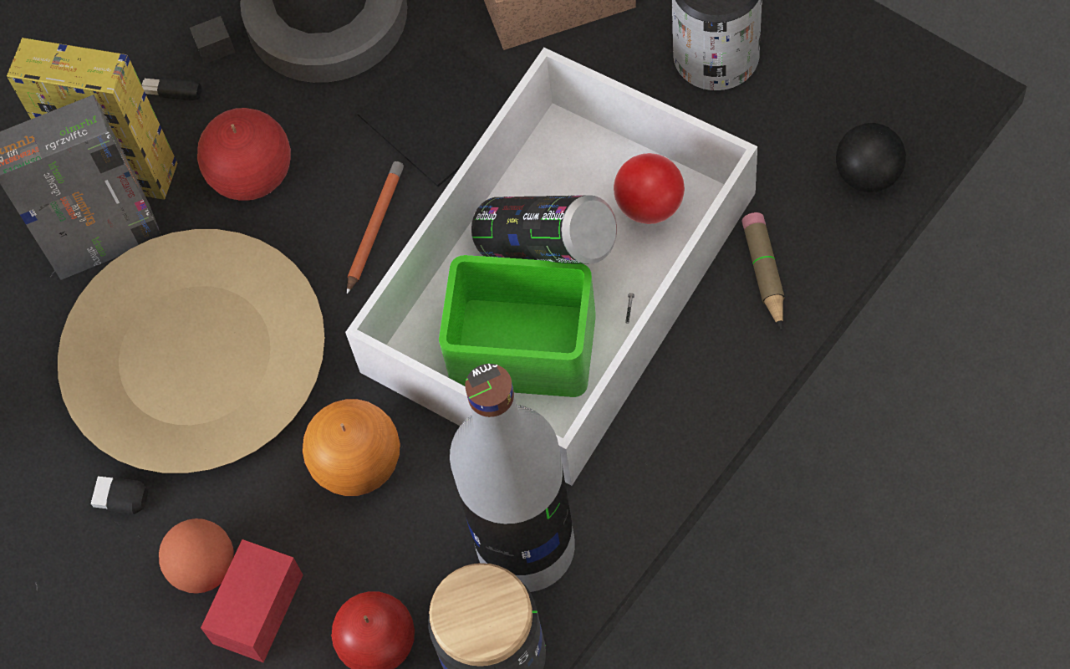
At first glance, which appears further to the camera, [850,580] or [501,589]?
[850,580]

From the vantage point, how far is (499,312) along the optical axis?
162.2 cm

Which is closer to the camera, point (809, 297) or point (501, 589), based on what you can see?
point (501, 589)

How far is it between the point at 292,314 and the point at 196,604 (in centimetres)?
25.1

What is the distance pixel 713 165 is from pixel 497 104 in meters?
0.200

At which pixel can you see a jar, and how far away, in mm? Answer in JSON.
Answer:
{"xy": [486, 620], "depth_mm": 1399}

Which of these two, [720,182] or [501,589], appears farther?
[720,182]

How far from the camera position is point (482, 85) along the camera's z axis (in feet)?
5.647

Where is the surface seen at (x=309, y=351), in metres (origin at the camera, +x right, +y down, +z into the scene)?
(-0.182, 0.014, 1.609)

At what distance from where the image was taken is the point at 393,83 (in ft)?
5.674

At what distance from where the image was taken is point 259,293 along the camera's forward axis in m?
1.644

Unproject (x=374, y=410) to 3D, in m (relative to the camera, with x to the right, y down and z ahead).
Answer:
(-0.124, 0.058, 1.536)

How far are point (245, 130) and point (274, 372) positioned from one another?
20.3 centimetres

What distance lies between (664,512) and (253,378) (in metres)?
0.352

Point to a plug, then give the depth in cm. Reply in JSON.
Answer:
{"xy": [119, 495], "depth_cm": 156.4}

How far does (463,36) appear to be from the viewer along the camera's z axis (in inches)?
68.88

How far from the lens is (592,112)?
1683 millimetres

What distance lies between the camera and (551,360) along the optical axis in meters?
1.528

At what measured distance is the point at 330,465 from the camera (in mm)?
1515
